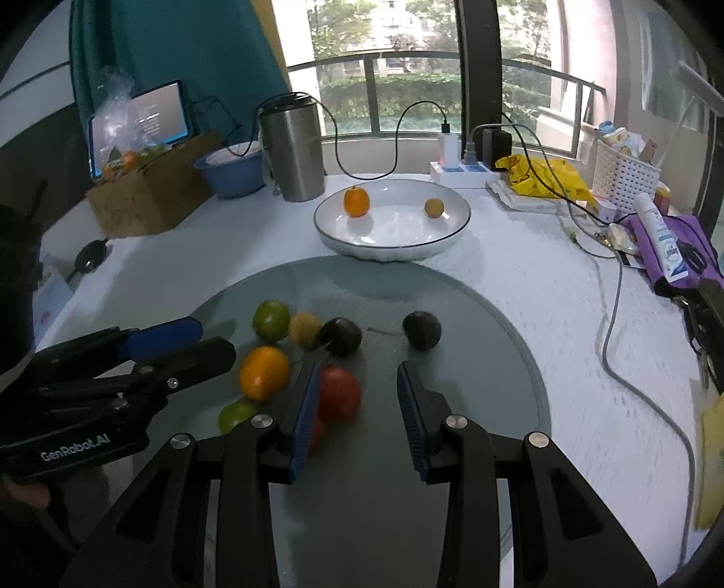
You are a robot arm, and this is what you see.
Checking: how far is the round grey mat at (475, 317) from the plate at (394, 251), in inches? About 3.6 in.
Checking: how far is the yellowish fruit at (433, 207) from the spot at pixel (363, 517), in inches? It's about 12.1 in.
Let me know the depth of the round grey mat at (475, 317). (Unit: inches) The camera is 8.1 in from the round grey mat at (475, 317).
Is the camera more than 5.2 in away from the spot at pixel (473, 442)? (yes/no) No.
